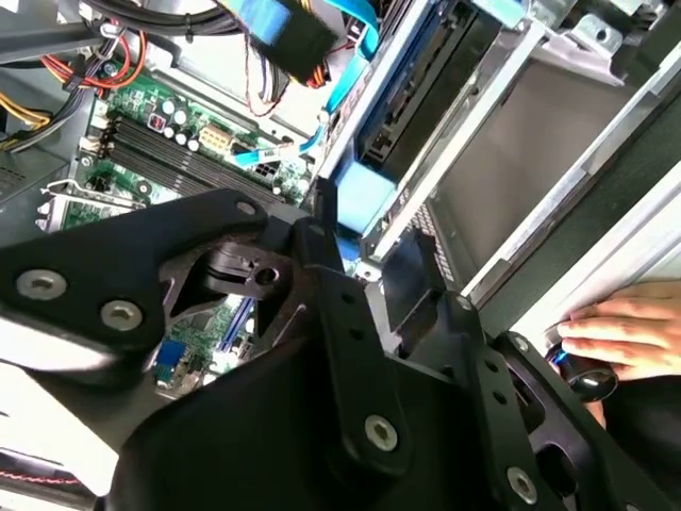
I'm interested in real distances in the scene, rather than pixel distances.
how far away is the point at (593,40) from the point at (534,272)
A straight line from the point at (534,272) to the point at (593,40) would be 8.4 cm long.
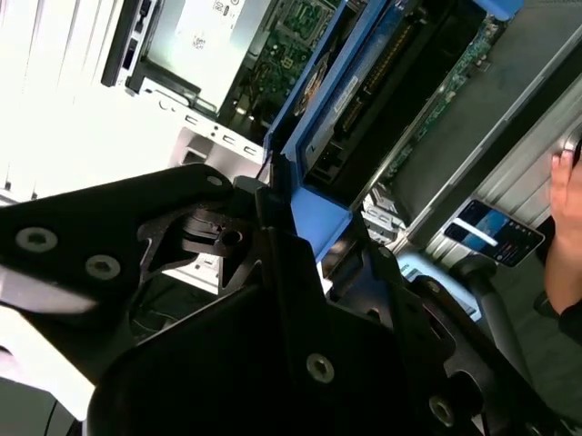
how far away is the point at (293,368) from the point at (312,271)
A straight line from the point at (312,271) to the point at (293,368) would be 2.9 cm long.
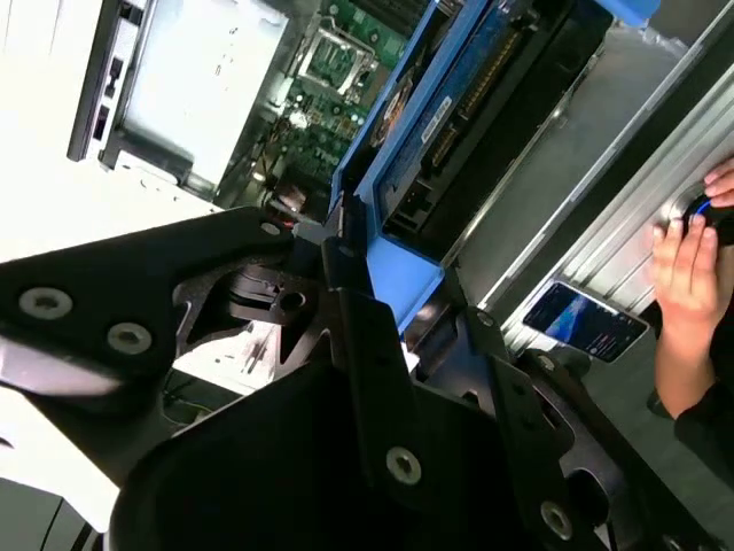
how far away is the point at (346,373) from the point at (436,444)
A straight line from the point at (436,444) to the point at (346,373) would be 2.0 cm long.
